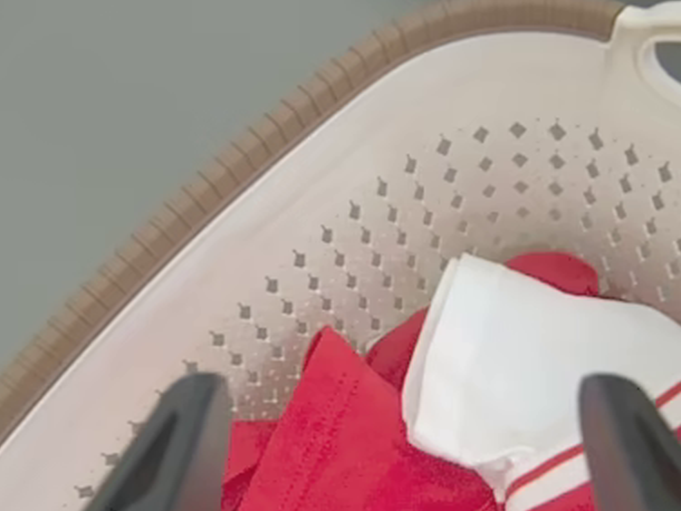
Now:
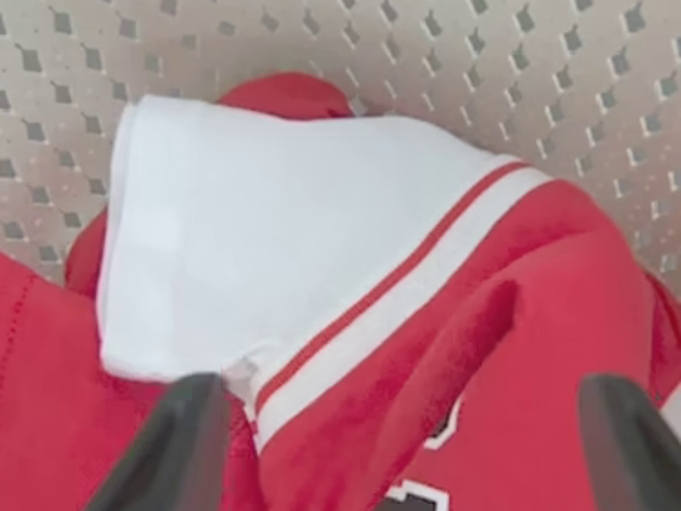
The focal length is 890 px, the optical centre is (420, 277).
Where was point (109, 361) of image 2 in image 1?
[415, 437]
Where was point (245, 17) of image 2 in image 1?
[538, 207]
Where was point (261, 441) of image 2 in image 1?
out of view
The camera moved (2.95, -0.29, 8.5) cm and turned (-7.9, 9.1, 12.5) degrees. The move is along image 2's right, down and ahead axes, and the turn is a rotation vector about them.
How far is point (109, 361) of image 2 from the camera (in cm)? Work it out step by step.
Same point in image 1: (415, 437)
Lens distortion: small
Without the rotation = (415, 437) rotated by (7.9, -9.1, -12.5) degrees = (296, 327)
Parallax in x = 296 − 109 = 187 px
Pixels from centre = 296 − 420 = -124 px
Depth = (focal length × move right − pixels from centre × move ahead) ÷ parallax = (890 × 2.95 − (-124) × 8.5) ÷ 187 = (2625.5 − (-1054)) ÷ 187 = 3679.5 ÷ 187 = 19.7 cm
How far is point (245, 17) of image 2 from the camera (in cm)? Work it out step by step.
Same point in image 1: (538, 207)
Lens distortion: small
Without the rotation = (538, 207) rotated by (7.9, -9.1, -12.5) degrees = (366, 74)
Parallax in x = 366 − 245 = 121 px
Pixels from centre = 366 − 420 = -54 px
Depth = (focal length × move right − pixels from centre × move ahead) ÷ parallax = (890 × 2.95 − (-54) × 8.5) ÷ 121 = (2625.5 − (-459)) ÷ 121 = 3084.5 ÷ 121 = 25.5 cm
